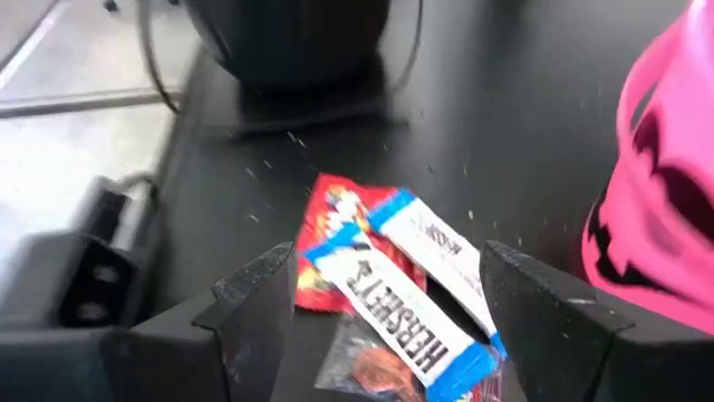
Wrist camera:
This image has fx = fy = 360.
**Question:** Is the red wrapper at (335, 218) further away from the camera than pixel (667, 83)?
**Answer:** yes

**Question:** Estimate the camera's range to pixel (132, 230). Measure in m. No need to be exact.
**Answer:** 0.22 meters

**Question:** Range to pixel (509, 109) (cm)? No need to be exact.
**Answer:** 26 centimeters

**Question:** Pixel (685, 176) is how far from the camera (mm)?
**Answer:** 108 millimeters

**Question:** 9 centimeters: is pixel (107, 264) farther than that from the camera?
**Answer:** yes

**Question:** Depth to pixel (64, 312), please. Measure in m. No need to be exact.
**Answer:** 0.15 meters

